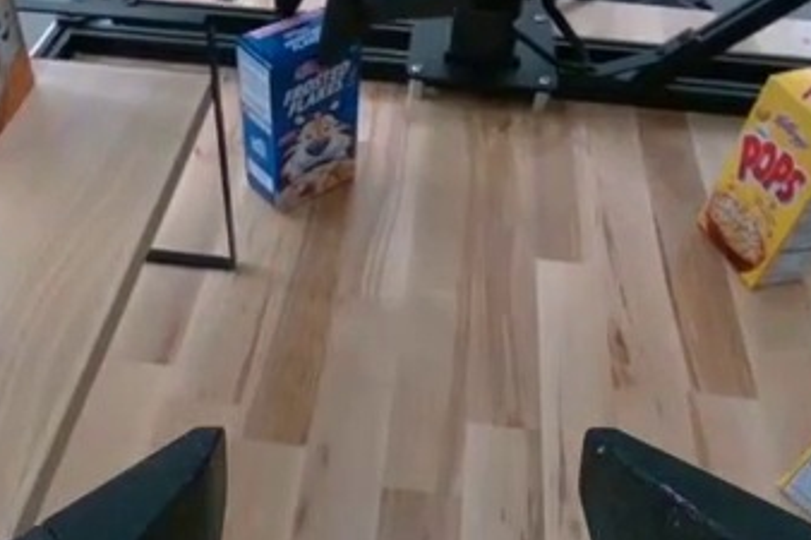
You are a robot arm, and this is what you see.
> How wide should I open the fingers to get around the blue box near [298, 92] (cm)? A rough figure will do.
8
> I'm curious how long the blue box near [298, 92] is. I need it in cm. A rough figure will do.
13
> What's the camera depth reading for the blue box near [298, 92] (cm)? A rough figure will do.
51
